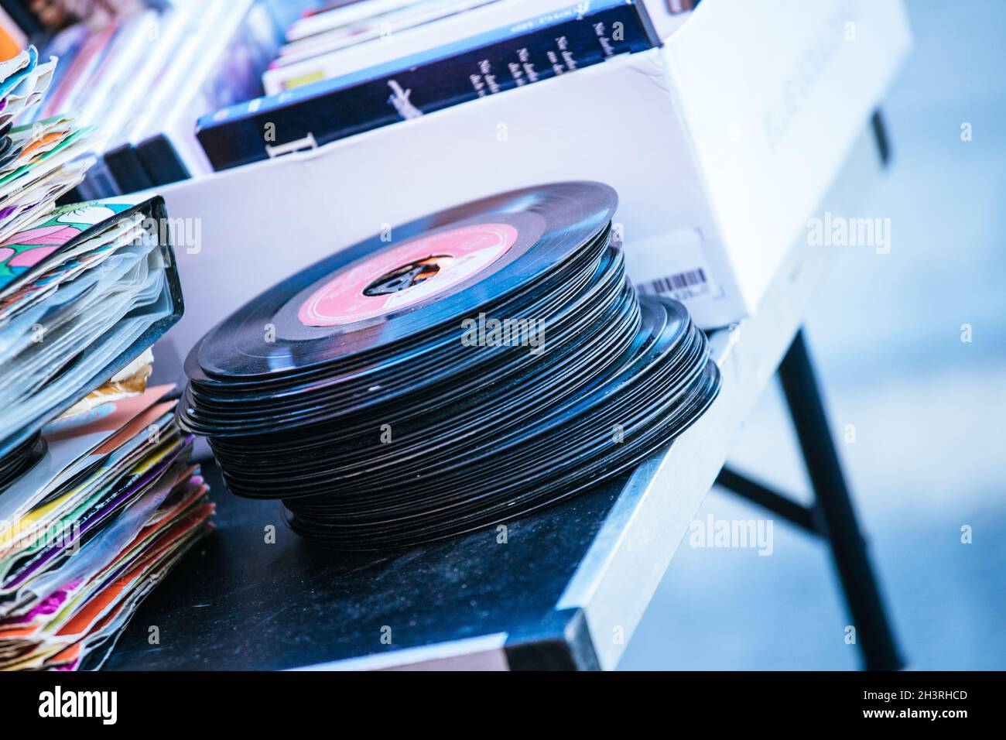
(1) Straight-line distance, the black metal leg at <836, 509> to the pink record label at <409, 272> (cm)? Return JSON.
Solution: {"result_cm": 39}
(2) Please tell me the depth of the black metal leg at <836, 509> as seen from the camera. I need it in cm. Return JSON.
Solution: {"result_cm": 91}
